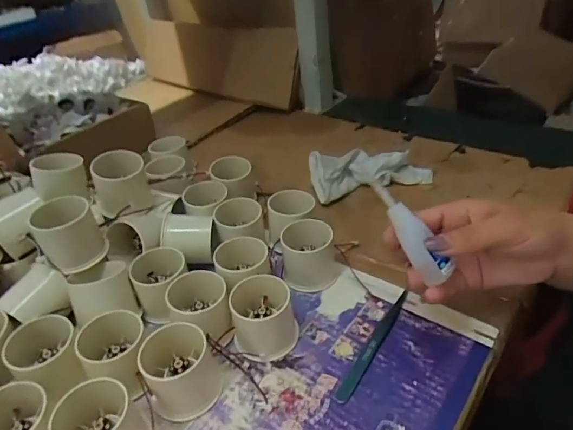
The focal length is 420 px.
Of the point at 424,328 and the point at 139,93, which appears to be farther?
the point at 139,93

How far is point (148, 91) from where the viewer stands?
0.942 m

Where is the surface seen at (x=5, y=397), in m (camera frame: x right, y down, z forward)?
(-0.209, 0.136, 0.316)

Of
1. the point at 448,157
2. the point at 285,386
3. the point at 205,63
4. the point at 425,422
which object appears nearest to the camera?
the point at 425,422

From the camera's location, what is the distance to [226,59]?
0.856 meters

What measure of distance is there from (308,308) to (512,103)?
1061mm

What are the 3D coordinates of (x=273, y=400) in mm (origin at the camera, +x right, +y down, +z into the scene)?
(-10, 142, 325)

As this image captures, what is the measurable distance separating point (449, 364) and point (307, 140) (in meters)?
0.450

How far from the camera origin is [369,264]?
43.9 centimetres

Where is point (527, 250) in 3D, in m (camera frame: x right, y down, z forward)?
(0.173, 0.026, 0.305)

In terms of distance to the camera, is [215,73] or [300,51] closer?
[300,51]

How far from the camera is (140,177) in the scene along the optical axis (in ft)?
1.454

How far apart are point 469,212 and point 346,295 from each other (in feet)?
0.454

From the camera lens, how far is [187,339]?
0.351m

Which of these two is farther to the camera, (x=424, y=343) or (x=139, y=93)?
(x=139, y=93)

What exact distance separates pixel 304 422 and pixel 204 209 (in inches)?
9.33

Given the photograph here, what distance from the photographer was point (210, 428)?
0.314 m

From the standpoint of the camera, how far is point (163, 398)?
315mm

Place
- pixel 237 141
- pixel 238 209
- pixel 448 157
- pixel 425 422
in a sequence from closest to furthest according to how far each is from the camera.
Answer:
1. pixel 425 422
2. pixel 238 209
3. pixel 448 157
4. pixel 237 141

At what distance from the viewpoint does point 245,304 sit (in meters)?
0.381

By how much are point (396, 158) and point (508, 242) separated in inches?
10.35

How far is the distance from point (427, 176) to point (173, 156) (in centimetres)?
33.3

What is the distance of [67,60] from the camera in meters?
0.934
